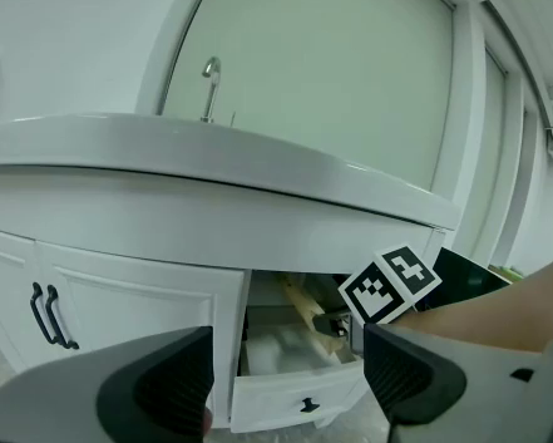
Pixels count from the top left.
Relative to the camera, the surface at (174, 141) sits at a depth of 6 inches.
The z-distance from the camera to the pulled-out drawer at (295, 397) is 10 inches.
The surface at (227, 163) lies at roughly 6 inches from the camera.
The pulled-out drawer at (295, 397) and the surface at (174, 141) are 15 inches apart.
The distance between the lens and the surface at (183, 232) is 7 inches.
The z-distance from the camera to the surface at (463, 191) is 34 inches.
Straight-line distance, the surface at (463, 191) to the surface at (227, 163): 56 inches.
